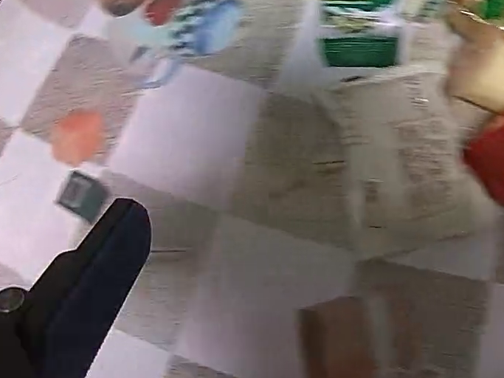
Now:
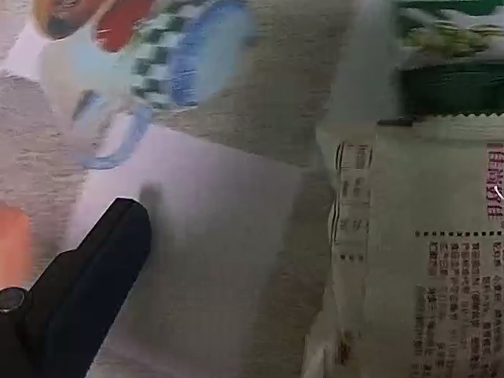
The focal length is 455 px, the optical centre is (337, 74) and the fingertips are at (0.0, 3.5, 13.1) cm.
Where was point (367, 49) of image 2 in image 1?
[310, 28]
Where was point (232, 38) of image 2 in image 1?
[230, 20]
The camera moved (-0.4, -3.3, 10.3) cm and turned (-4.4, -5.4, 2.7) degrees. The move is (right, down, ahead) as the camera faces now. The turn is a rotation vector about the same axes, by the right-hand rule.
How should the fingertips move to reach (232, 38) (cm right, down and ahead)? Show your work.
Match in image 1: (230, 20)
Lens distortion: small
Corrected for the turn = (230, 20) rotated by (4.4, 5.4, -2.7) degrees = (270, -10)
Shift in y = -10 - 38 = -48 px
Pixels from centre = -10 - 74 = -84 px
Depth = (focal length · move down - pixels from centre · move ahead) / shift = (455 · (-3.3) - (-84) · 10.3) / (-48) = (-1501.5 - (-865.2)) / (-48) = -636.3 / (-48) = 13.3 cm
Right of the camera = (x - centre x) · depth / focal length = (232 - 337) · 13.3 / 455 = -3.1 cm
Down from the camera = (y - centre y) · depth / focal length = (38 - 74) · 13.3 / 455 = -1.1 cm
Offset = (right, down, depth) - fingertips = (-3.1, -1.1, 13.3) - (0.0, 3.5, 13.1) = (-3.1, -4.6, 0.2) cm
Between the fingers? no
